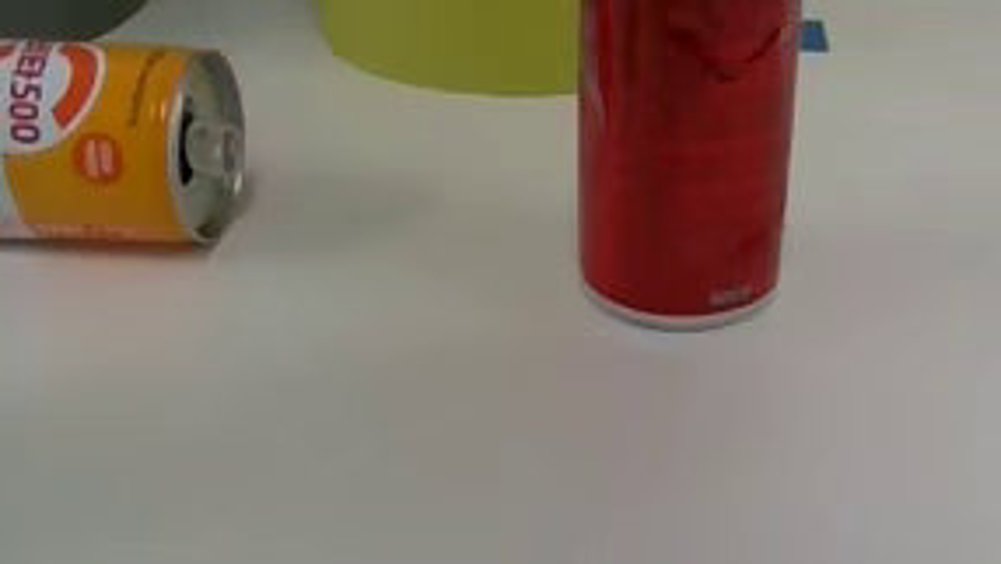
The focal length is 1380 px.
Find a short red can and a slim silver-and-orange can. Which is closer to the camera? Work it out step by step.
Short red can: at (687, 92), depth ≈ 31.2 cm
Slim silver-and-orange can: at (26, 138), depth ≈ 34.6 cm
Depths: 31.2 < 34.6
Closer to the camera: short red can
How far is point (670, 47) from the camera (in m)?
0.31
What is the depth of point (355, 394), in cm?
32.0
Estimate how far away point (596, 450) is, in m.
0.30
